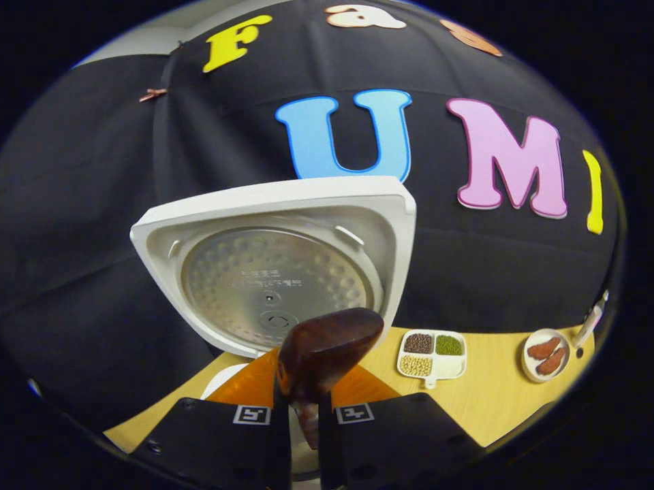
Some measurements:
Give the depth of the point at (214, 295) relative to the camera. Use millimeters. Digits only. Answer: 188
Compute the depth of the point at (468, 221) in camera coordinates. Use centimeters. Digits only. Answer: 43.2
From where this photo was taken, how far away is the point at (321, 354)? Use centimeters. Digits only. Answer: 6.3
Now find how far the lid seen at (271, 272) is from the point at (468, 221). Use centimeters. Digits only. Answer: 46.6
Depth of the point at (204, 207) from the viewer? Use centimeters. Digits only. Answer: 13.1
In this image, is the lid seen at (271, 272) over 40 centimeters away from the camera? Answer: No
